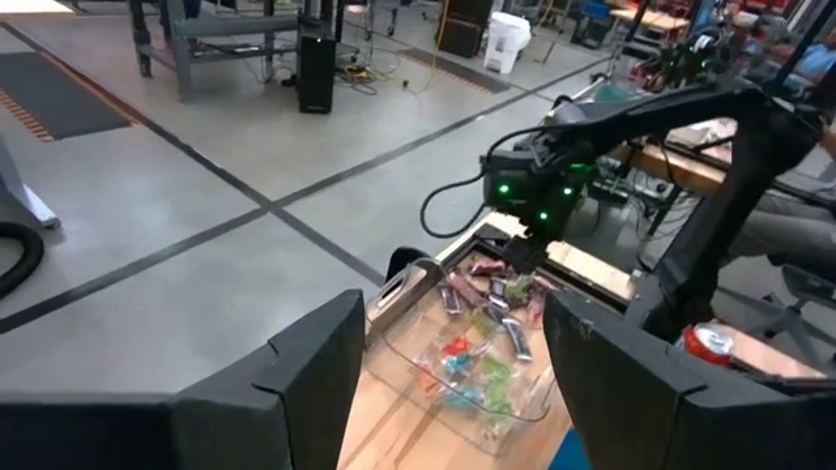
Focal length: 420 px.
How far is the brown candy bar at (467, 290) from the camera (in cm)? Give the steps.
Real size ≈ 7.9 cm
Opposite edges: (448, 273), (481, 303)
Apparent size = √((481 − 448)² + (303 − 273)²) = 45 px
Distance from the camera = focal length × real size / apparent size = 420 × 7.9 / 45 = 73.7 cm
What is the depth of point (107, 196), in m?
2.120
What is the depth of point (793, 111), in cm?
48.8
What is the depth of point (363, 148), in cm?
311.1
